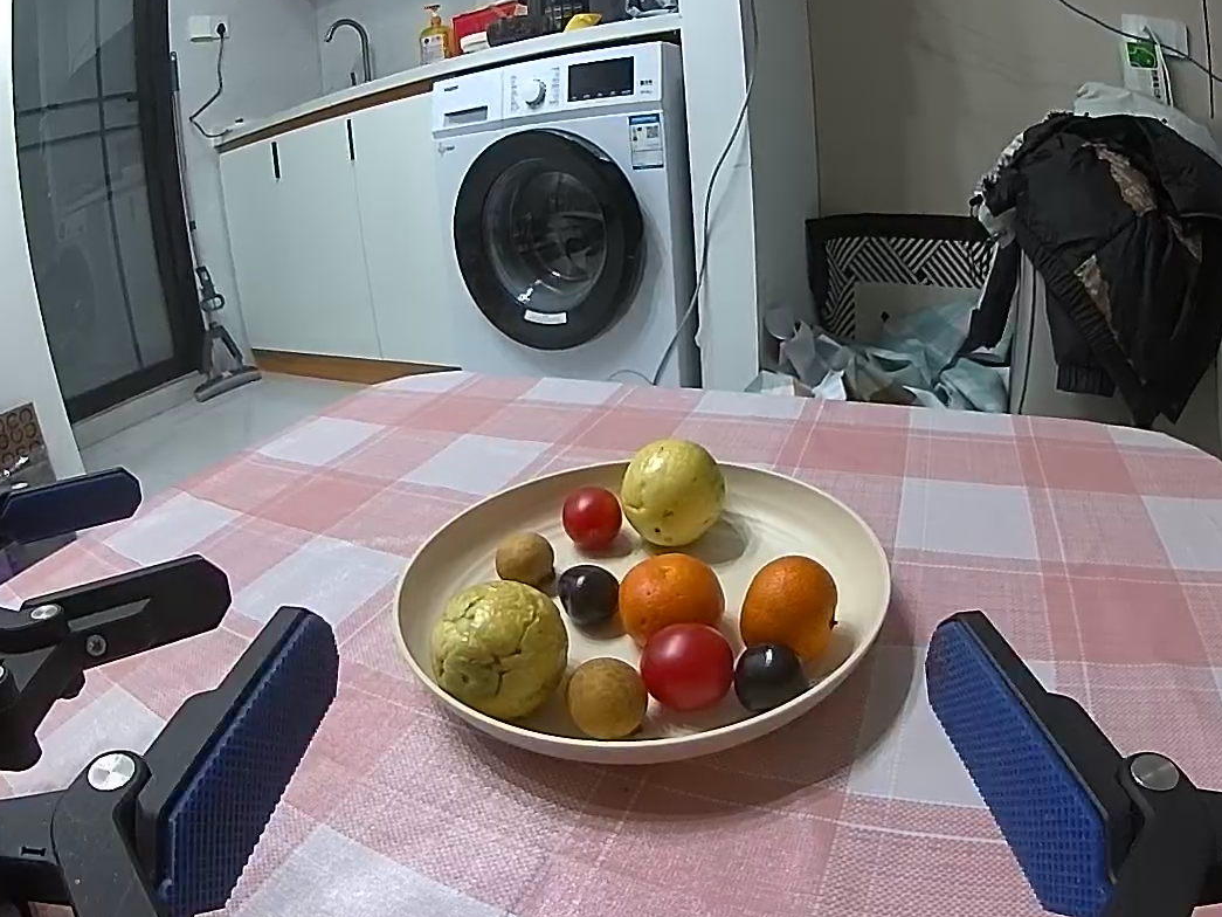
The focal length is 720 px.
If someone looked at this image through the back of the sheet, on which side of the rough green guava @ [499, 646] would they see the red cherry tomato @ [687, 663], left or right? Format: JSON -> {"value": "left"}
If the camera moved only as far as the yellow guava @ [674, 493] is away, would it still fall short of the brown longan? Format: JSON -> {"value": "no"}
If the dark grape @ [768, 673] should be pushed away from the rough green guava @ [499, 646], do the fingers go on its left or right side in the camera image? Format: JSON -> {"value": "left"}
